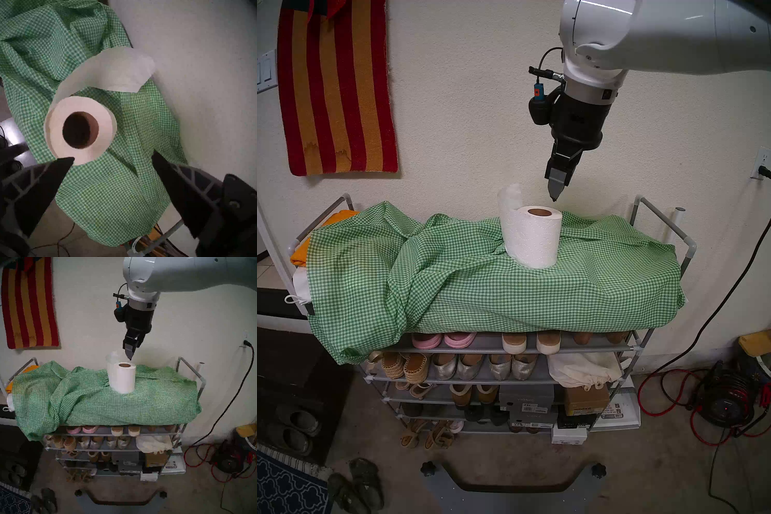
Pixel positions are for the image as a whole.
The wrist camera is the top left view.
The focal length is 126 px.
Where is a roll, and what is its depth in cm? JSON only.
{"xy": [81, 104], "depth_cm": 15.8}
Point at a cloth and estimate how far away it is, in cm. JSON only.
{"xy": [109, 197], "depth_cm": 28.7}
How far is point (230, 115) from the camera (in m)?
0.216
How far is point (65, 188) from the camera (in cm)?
24.6
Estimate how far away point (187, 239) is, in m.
0.669
